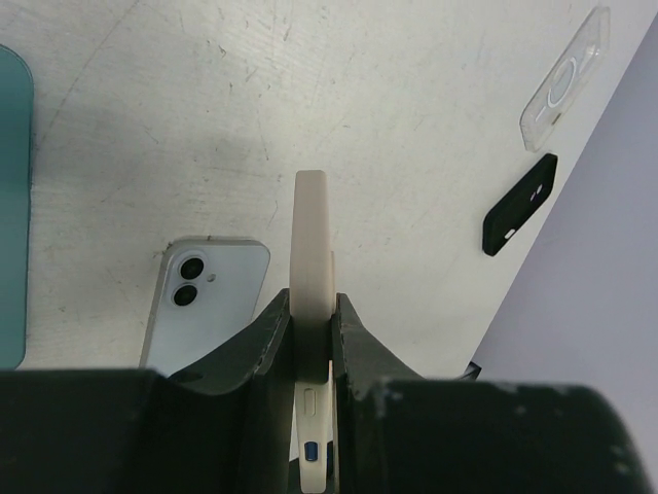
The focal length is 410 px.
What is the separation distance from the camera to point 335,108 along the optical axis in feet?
0.840

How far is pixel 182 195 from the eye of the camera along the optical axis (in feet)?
0.700

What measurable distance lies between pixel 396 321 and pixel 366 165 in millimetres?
220

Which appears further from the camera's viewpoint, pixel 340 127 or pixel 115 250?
pixel 340 127

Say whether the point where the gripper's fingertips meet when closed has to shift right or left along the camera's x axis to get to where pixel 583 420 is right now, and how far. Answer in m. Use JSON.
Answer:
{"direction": "right", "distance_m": 0.025}

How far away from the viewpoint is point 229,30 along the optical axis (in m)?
0.190

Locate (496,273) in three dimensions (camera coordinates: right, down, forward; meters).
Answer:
(0.257, 0.033, 0.611)

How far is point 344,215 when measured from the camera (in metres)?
0.312

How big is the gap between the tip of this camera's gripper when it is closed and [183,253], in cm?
10.5

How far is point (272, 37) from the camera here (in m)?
0.206

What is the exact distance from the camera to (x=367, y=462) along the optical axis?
0.043 m

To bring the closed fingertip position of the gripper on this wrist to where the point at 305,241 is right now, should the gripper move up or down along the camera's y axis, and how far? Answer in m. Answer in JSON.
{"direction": "up", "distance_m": 0.020}

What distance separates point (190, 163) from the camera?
0.683ft

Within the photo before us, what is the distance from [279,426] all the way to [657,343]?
2.385ft

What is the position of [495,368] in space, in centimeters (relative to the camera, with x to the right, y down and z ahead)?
(32.4, 22.6, 77.6)

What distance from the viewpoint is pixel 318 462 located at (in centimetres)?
15.7

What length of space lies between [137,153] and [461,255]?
1.315ft

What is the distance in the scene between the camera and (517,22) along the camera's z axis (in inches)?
13.55

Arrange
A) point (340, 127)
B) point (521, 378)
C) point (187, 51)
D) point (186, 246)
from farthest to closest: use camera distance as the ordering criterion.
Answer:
point (521, 378)
point (340, 127)
point (186, 246)
point (187, 51)

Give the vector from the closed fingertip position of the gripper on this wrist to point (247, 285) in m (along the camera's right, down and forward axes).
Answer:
(-0.048, 0.005, 0.118)

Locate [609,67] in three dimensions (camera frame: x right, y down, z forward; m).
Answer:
(0.378, -0.247, 0.535)

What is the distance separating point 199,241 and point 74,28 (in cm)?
11.5

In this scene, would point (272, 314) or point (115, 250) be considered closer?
point (272, 314)

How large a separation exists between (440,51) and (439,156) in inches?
3.62

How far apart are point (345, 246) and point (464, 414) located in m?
0.299

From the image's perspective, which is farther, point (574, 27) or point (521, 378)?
point (521, 378)

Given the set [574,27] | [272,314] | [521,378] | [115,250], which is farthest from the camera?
[521,378]
